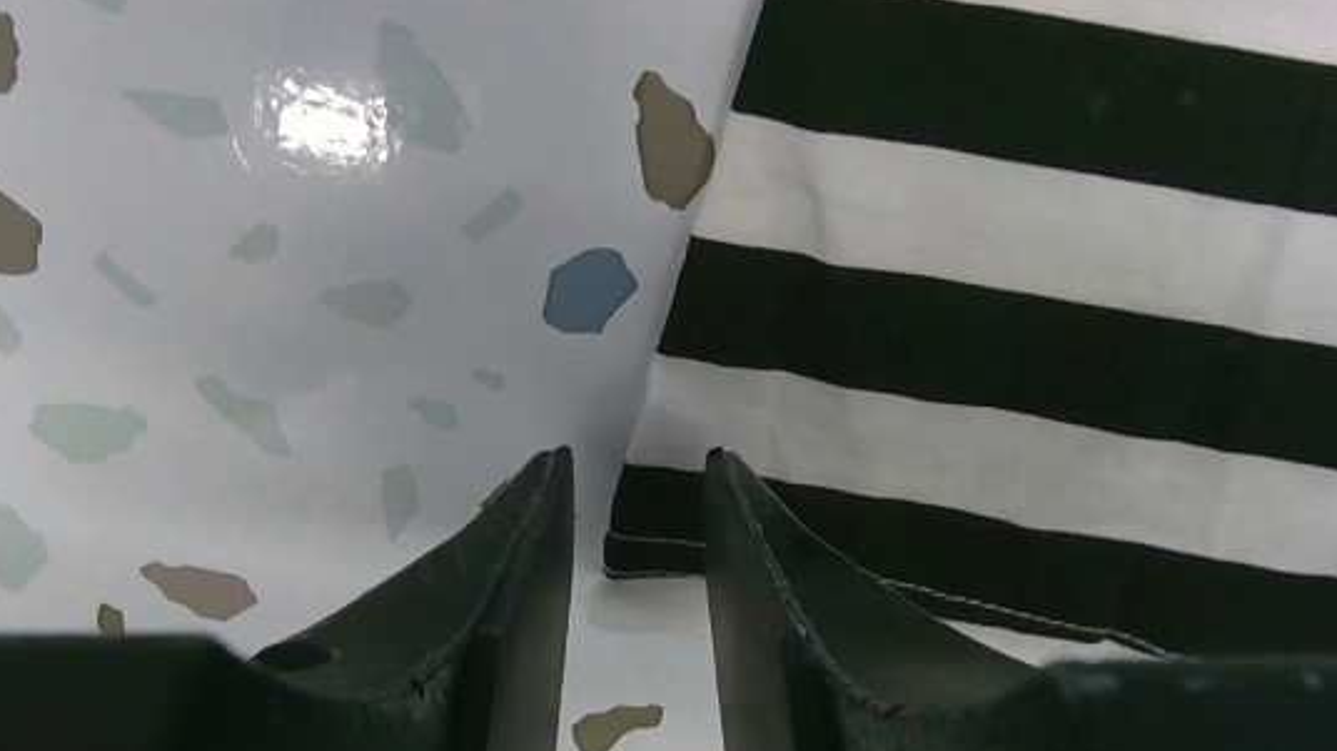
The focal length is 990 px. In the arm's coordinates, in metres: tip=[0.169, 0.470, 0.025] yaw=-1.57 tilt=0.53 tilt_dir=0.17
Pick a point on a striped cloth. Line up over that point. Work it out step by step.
Striped cloth: pixel (1051, 305)
Going straight down, the gripper lands at: (644, 444)
Gap right in the picture ~ 0.061 m
Gap up in the picture ~ 0.026 m
Picture right, in the arm's axes = (cos(yaw), sin(yaw)) = (cos(-1.57), sin(-1.57)) = (0.001, -1.000)
Picture up, in the arm's axes = (-sin(yaw), cos(yaw)) = (1.000, 0.001)
Move = gap right * picture right + gap up * picture up = 0.061 * (0.001, -1.000) + 0.026 * (1.000, 0.001) = (0.026, -0.061) m
Target = tip + move = (0.169, 0.470) + (0.026, -0.061) = (0.195, 0.409) m
Distance to move = sqrt(0.026**2 + (-0.061)**2) = 0.066 m
Lined up to begin with (within 0.02 m)? 0.066 >= 0.02, so no
